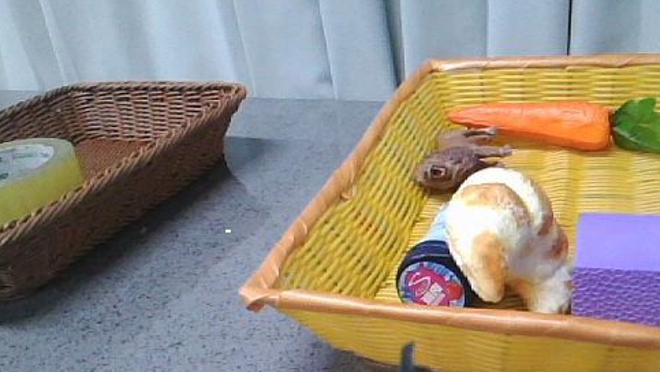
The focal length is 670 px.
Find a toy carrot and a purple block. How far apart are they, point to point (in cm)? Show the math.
Toy carrot: pixel (575, 125), depth ~ 56.1 cm
Purple block: pixel (640, 263), depth ~ 32.5 cm
Difference in the image plane ~ 11.3 cm
Depth difference = 56.1 - 32.5 = 23.6 cm
Total distance = sqrt(difference in the image plane**2 + depth difference**2) = sqrt(11.3**2 + 23.6**2) = 26.2 cm
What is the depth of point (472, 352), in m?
0.331
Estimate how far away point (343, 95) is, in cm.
82.9
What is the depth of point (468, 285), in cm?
37.5
